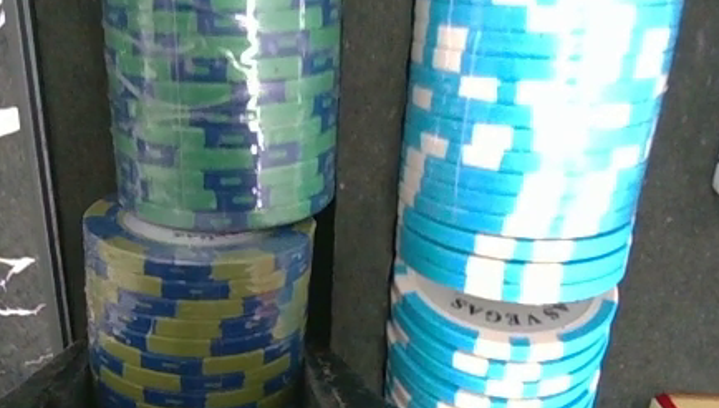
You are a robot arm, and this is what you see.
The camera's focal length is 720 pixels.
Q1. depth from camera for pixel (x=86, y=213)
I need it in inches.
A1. Looks like 4.7 inches.

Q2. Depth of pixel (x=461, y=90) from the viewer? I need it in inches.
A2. Around 4.5 inches.

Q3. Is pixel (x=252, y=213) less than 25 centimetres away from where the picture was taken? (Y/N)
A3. Y

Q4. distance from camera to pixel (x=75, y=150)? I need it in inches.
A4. Pixel (x=75, y=150) sits about 5.0 inches away.

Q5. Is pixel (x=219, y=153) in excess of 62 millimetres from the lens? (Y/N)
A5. Y

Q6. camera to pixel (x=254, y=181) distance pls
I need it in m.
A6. Roughly 0.113 metres from the viewpoint.

